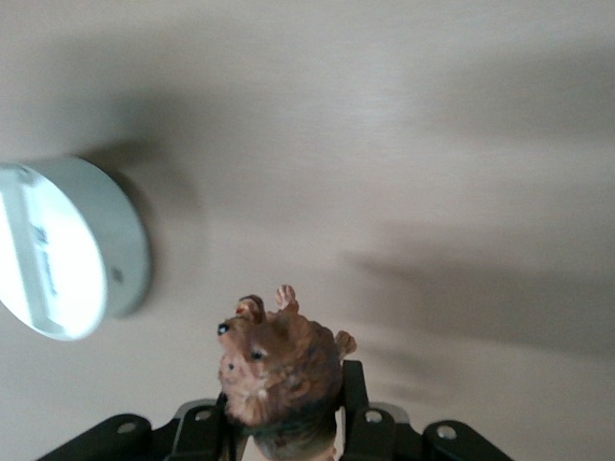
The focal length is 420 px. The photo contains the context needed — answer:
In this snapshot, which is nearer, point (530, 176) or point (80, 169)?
point (530, 176)

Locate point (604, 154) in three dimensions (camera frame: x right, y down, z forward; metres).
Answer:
(0.120, -0.031, 0.163)

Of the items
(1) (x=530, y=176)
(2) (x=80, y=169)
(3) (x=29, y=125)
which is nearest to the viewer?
(1) (x=530, y=176)

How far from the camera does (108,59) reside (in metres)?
0.246

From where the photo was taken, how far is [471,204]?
0.188 meters

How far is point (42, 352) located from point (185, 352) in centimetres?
15.5

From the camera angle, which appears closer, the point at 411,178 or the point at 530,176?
the point at 530,176

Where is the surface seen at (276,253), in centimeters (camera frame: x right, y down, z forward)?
(-1.7, 1.3, 23.6)

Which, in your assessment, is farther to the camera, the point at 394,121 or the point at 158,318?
the point at 158,318

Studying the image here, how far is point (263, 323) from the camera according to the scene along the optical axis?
4.33 inches

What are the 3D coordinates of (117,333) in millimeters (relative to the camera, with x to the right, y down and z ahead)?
(-139, 76, 309)

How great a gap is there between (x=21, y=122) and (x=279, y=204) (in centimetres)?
19.5

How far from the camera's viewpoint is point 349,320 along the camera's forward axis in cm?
22.9

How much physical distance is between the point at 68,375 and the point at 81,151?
0.194 metres

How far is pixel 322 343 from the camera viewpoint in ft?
0.365

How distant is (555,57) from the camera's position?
6.35 inches

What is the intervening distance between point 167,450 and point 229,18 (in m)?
0.192

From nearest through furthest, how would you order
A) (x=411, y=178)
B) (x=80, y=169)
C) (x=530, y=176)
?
(x=530, y=176) → (x=411, y=178) → (x=80, y=169)

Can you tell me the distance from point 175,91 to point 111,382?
23.3cm

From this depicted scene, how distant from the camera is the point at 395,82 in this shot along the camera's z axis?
187mm

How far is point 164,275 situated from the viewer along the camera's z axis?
27.5 cm

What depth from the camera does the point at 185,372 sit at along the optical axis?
292 millimetres

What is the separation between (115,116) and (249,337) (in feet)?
0.667
